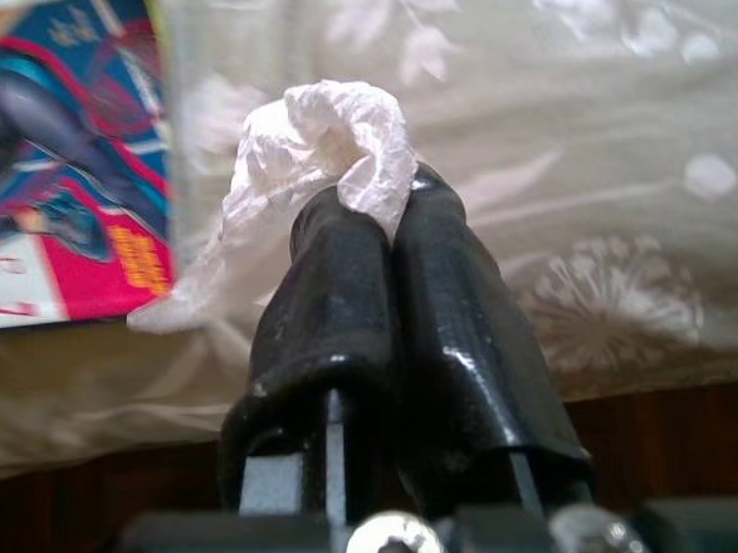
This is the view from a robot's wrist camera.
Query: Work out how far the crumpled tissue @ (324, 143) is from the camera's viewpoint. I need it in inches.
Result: 3.7 in
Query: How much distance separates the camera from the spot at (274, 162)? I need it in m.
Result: 0.103 m
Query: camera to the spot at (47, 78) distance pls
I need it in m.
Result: 0.226 m
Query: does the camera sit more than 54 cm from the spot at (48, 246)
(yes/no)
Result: No
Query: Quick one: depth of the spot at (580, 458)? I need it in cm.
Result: 7.1 cm
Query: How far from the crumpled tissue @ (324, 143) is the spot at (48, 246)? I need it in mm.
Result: 182 mm
